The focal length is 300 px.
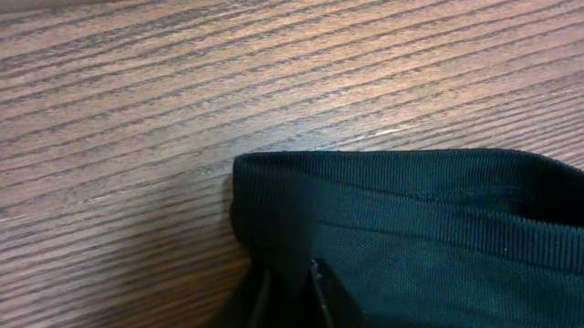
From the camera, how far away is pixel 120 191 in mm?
105

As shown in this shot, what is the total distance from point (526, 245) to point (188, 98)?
0.479ft

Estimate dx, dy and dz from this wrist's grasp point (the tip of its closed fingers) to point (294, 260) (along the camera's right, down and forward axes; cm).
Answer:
(0.1, -0.6, -0.8)

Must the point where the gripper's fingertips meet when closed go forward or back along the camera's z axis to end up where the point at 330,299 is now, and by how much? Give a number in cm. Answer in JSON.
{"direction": "back", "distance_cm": 3.1}

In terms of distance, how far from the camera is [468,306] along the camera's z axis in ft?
0.38

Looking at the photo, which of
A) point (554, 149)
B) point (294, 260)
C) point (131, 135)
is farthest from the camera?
point (554, 149)

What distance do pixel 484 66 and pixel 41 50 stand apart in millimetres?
192

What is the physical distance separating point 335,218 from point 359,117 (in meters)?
0.04

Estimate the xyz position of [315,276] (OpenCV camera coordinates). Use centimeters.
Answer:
(0.6, 2.9, 7.6)

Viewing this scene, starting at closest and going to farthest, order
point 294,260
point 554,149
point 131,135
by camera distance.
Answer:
1. point 294,260
2. point 131,135
3. point 554,149

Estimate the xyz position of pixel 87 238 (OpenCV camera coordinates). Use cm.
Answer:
(-7.0, 2.5, 10.0)

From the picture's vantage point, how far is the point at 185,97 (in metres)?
0.12

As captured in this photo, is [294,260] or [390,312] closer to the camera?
[294,260]

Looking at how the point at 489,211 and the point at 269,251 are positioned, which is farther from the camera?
the point at 489,211

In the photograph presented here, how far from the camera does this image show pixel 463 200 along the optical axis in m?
0.12

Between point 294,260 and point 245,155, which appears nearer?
point 294,260

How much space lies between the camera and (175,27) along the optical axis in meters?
0.12

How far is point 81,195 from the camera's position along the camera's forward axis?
0.338 ft

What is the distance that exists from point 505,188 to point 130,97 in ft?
0.52

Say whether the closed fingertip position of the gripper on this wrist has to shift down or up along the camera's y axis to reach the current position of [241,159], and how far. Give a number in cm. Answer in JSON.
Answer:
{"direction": "up", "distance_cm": 3.6}

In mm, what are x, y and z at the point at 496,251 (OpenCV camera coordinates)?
(82, 35, 118)

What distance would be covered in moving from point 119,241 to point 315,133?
8.1 centimetres

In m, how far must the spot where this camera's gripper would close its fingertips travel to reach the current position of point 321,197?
0.03

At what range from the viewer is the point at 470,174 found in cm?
12.2

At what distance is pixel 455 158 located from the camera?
12.1 centimetres

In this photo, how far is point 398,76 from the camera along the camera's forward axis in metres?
0.13

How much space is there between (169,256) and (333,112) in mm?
83
